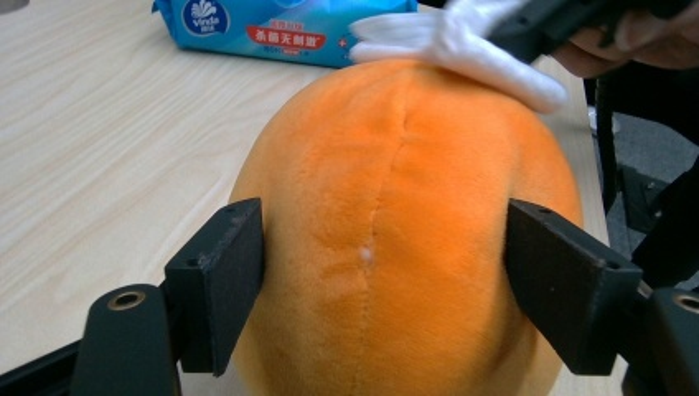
The z-distance from the camera to point (142,207) is 19.1 centimeters.
Of point (254,89) and point (591,208), the one with the larger depth is point (254,89).
Looking through the camera, point (528,365) is about 8.5 centimeters away.
